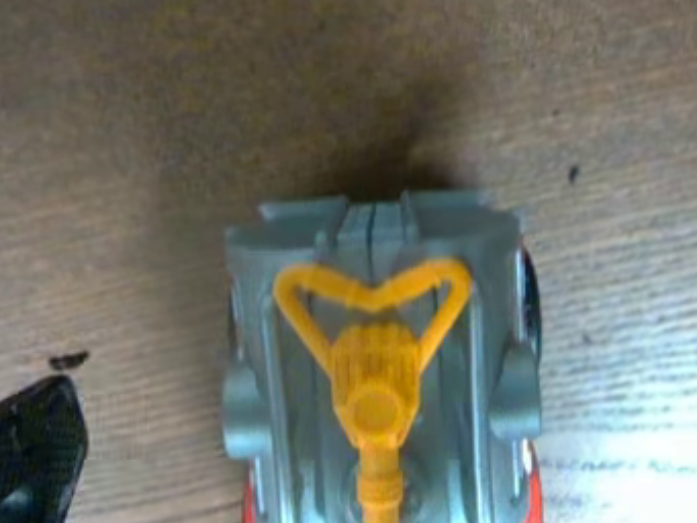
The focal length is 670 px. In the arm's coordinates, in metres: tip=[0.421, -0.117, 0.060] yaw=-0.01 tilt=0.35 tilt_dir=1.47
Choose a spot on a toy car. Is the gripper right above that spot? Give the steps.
Toy car: pixel (385, 415)
Where the gripper would land: (403, 414)
Error right in the image ≈ -0.003 m
Error up in the image ≈ 0.006 m
Image right, in the arm's axes = (cos(yaw), sin(yaw)) = (cos(-0.01), sin(-0.01)) = (1.000, -0.010)
Image up, in the arm's axes = (-sin(yaw), cos(yaw)) = (0.010, 1.000)
Move = error right × image right + error up × image up = -0.003 × (1.000, -0.010) + 0.006 × (0.010, 1.000) = (-0.003, 0.006) m
New position = tip + move = (0.421, -0.117) + (-0.003, 0.006) = (0.418, -0.111) m
Distance to move = √((-0.003)² + 0.006²) = 0.007 m
Lined up (within 0.02 m)? 0.007 < 0.02, so yes
